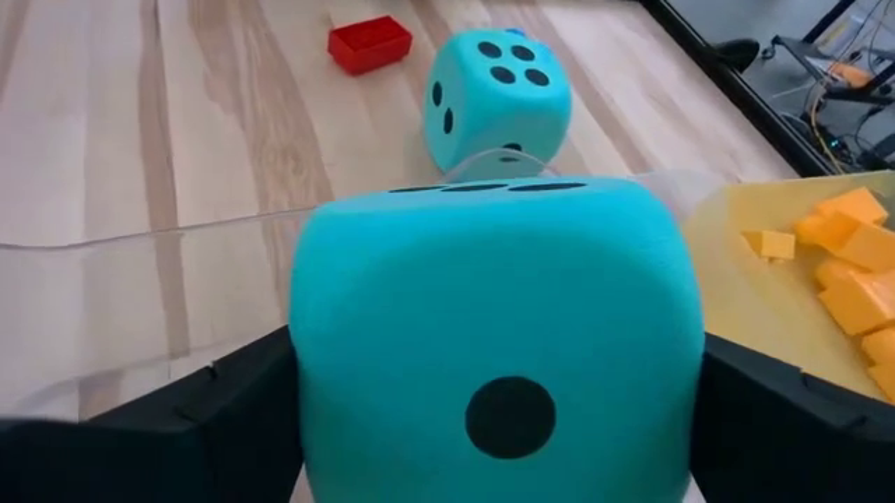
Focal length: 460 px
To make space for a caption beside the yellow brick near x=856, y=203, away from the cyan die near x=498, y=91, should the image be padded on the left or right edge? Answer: right
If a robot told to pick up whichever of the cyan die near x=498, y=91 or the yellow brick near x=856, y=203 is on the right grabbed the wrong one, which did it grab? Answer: the cyan die
